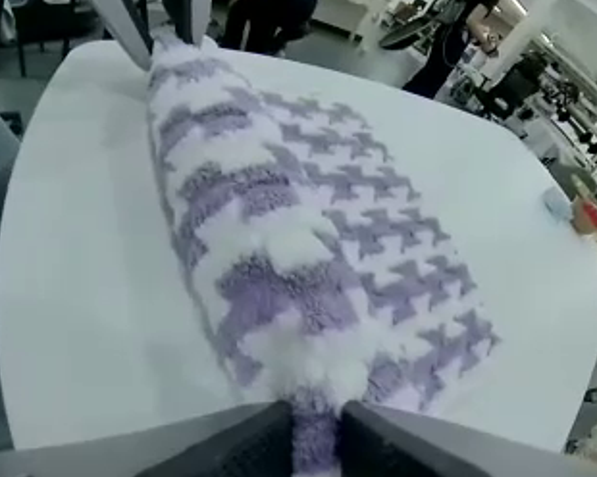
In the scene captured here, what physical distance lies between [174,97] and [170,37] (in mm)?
87

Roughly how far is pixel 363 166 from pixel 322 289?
0.570 feet

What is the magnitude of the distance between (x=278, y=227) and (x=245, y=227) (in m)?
0.016

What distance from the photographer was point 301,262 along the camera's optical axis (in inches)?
5.09

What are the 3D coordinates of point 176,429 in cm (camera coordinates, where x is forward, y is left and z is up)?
(7.1, 3.6, -5.5)

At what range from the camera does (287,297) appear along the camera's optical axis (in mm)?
125

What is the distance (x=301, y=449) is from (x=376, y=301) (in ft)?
0.354

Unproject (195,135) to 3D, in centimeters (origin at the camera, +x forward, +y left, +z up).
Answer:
(16.0, 5.9, 5.9)

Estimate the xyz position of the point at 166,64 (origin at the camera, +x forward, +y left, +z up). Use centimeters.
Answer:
(19.0, 9.6, 12.8)

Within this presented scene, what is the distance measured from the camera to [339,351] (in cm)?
11.6

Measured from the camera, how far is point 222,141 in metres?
0.156

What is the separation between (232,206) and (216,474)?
11.2 cm

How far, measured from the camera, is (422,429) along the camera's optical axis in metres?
0.076

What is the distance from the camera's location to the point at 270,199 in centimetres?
14.1

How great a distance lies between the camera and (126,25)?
184 mm

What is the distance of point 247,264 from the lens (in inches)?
5.22

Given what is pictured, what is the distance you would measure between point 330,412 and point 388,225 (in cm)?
15.9

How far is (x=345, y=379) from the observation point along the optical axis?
0.366 feet
